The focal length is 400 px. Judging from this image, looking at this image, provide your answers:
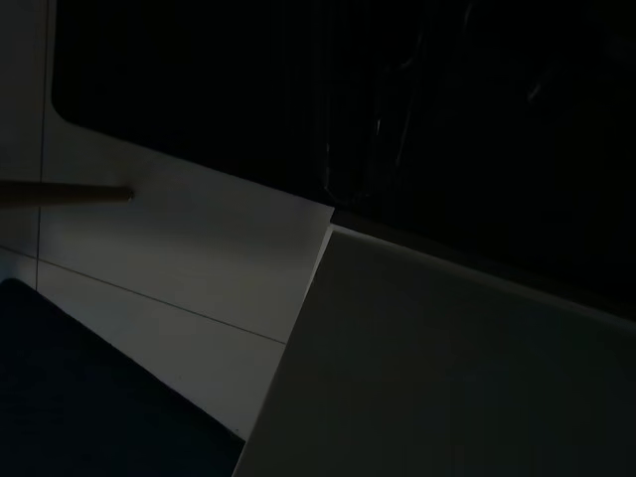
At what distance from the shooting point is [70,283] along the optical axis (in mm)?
837

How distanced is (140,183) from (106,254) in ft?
0.558

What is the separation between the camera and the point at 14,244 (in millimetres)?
837

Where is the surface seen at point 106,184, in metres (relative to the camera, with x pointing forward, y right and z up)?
(0.786, -0.420, 0.116)

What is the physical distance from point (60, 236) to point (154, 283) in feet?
0.722

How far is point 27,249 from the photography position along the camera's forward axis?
0.836 meters

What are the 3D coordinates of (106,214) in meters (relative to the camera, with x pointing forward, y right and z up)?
(0.801, -0.428, 0.059)

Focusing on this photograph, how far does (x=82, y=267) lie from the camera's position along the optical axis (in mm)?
828

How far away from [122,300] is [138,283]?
53mm

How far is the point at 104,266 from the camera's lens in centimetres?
82.1

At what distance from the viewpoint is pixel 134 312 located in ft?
2.724

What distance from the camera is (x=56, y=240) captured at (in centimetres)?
82.5

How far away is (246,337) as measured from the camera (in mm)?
804

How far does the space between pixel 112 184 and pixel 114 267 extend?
16.9 centimetres

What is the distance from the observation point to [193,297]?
0.808 meters

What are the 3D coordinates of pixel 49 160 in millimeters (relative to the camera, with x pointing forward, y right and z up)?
(784, -532, 162)
